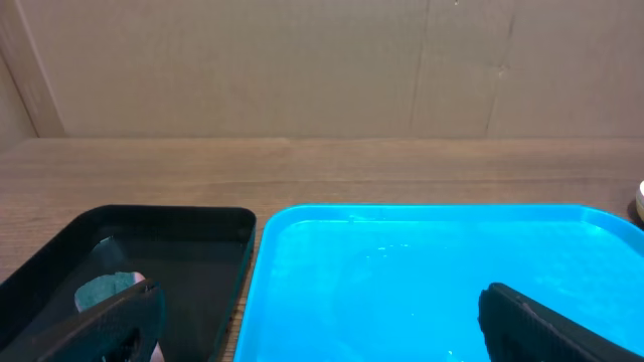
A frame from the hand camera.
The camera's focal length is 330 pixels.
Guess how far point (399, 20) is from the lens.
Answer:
20.5 in
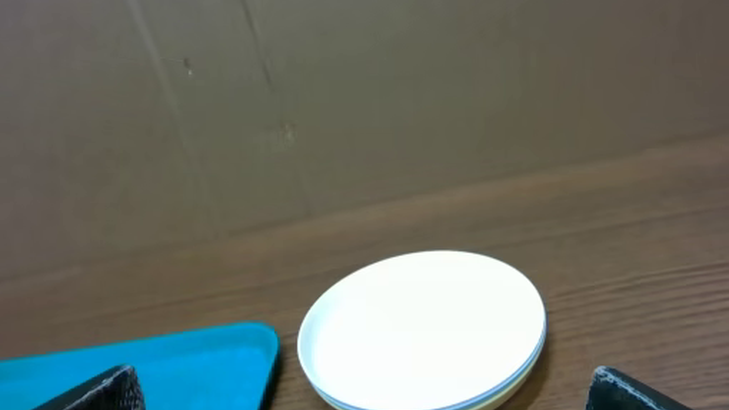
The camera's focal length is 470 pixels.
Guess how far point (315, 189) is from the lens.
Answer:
25.1 in
